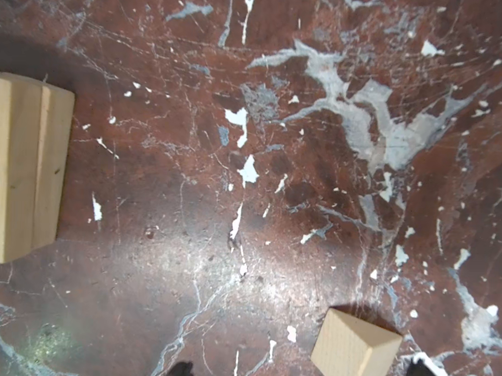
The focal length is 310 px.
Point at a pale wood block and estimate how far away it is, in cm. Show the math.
Location: (355, 349)
Opposite edges: (315, 345), (386, 373)
Size in the image = √((386 - 315)² + (373 - 345)²) = 76 px
Real size ≈ 3.7 cm
Distance = focal length · real size / size in the image = 310 · 3.7 / 76 = 15.1 cm
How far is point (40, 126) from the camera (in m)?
0.142
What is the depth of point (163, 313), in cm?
17.0
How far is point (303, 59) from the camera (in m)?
0.140
